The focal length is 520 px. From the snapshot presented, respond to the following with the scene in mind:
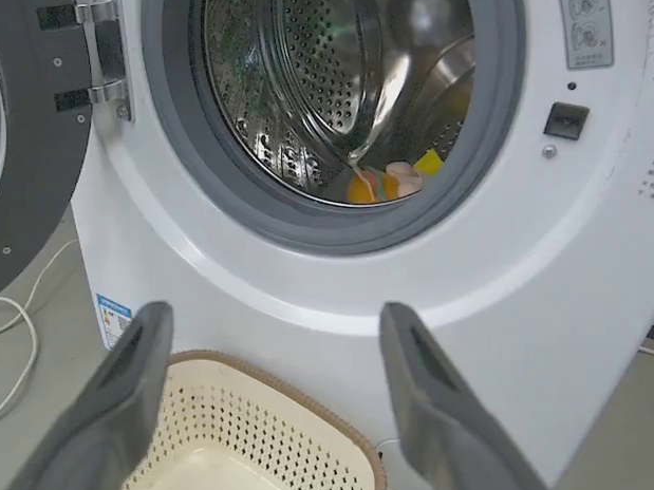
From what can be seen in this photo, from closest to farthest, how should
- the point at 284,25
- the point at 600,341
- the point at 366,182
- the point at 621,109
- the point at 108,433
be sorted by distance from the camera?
the point at 108,433 → the point at 621,109 → the point at 600,341 → the point at 366,182 → the point at 284,25

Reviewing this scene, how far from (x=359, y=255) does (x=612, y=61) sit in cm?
24.2

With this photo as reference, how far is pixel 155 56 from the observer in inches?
19.43

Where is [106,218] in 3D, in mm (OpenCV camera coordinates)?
(-271, -34, 614)

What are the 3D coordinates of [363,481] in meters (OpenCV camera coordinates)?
(0.038, 0.242, 0.521)

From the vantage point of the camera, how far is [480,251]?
17.24 inches

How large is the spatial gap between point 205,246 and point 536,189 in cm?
34.4

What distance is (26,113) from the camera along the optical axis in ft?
1.495

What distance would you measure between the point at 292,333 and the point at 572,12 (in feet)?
1.207

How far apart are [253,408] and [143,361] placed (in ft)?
1.824

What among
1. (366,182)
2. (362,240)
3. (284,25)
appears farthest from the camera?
(284,25)

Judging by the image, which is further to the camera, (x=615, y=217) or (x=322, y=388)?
(x=322, y=388)

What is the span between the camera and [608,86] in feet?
1.154

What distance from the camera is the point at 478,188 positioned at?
1.385 feet

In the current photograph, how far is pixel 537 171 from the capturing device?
0.393 m

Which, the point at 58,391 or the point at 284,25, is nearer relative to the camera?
the point at 58,391

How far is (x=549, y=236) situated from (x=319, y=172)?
0.478 m

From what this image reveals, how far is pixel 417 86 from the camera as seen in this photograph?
0.796 meters

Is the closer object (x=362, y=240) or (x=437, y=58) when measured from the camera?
(x=362, y=240)

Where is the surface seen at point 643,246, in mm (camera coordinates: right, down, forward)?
(207, 2, 365)

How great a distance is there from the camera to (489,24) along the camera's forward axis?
36.2 centimetres

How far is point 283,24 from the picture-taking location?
32.50 inches

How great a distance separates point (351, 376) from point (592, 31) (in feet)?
1.183
